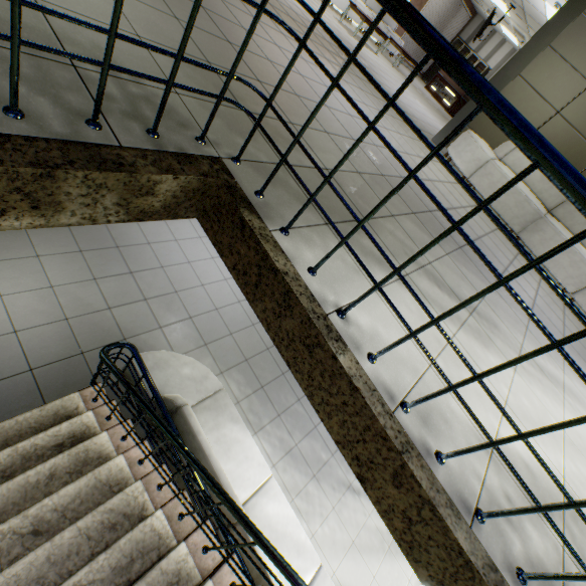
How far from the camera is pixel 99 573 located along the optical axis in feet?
7.92

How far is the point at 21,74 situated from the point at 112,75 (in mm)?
413

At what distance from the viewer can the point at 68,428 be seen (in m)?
3.32

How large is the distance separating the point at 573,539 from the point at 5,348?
16.6 ft

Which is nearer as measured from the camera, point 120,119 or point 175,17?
point 120,119

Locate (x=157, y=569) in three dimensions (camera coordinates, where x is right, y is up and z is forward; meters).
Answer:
(-0.99, -2.01, 2.46)

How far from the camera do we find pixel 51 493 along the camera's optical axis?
2887 mm

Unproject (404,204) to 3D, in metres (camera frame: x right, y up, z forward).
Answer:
(1.08, 0.86, 3.04)

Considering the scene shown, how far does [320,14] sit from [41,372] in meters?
4.32

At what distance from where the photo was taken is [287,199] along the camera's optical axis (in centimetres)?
185

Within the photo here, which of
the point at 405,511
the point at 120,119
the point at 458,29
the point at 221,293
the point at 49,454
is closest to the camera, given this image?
the point at 405,511

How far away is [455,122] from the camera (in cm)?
596

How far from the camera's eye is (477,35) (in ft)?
32.4

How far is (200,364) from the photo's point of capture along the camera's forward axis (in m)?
4.17

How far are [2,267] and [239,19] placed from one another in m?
4.03

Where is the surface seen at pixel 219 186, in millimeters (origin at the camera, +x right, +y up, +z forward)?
(-363, 533, 1595)

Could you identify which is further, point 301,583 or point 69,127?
point 301,583

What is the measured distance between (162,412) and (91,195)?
2.61 metres

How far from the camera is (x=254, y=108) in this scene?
2.29 m

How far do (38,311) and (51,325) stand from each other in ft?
0.77

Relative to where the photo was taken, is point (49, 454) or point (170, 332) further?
point (170, 332)

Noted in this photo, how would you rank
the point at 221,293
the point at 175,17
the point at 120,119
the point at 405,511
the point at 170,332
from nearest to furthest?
the point at 405,511
the point at 120,119
the point at 175,17
the point at 170,332
the point at 221,293

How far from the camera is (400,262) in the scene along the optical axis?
88.6 inches
